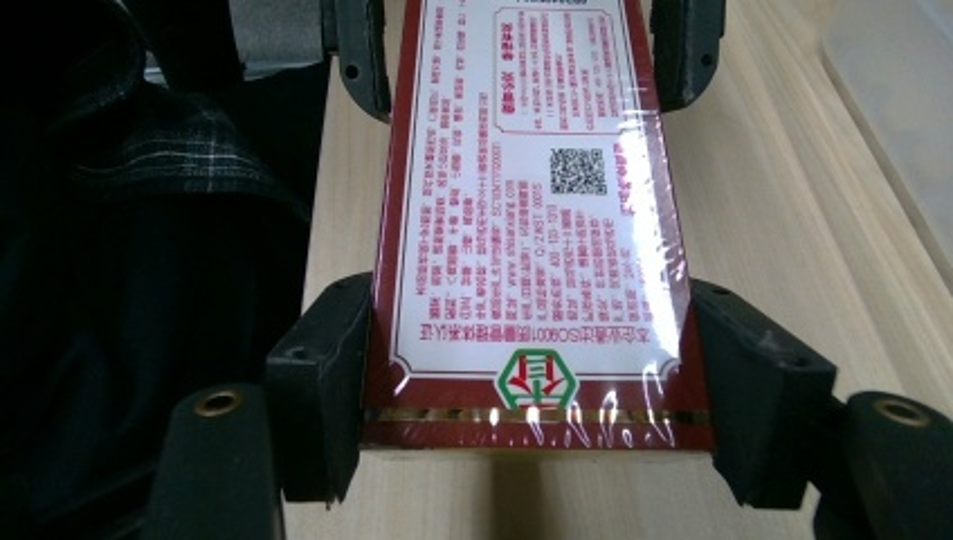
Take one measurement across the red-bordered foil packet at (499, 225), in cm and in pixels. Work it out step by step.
Physical size ~ 5.0 cm
Edge pixels: (383, 225), (677, 225)
Apparent size = 677 - 383 = 294 px
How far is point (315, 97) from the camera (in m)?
0.28
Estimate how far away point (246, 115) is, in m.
0.27
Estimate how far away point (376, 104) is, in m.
0.12
